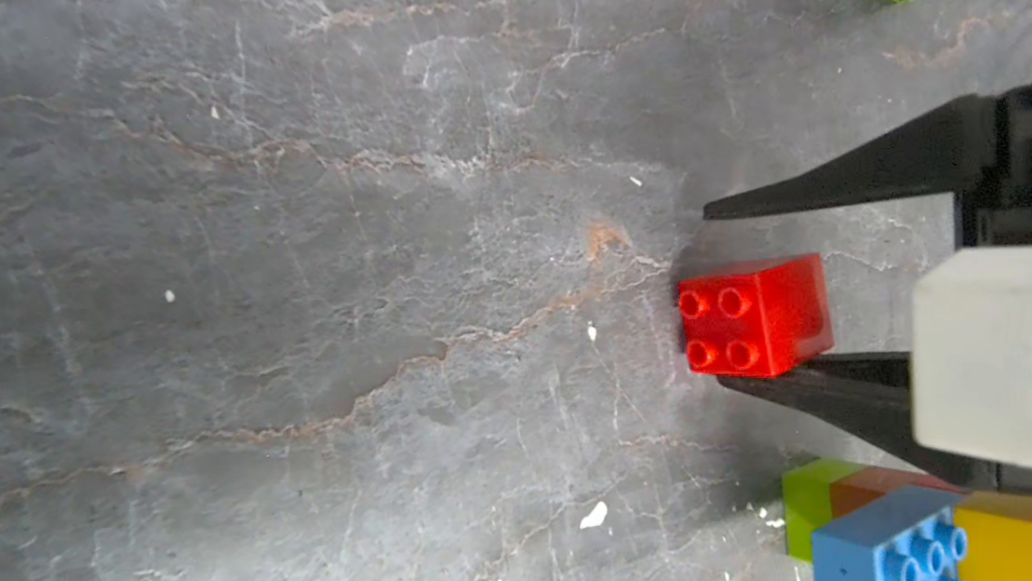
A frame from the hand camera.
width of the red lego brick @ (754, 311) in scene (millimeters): 48
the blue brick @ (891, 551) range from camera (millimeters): 180
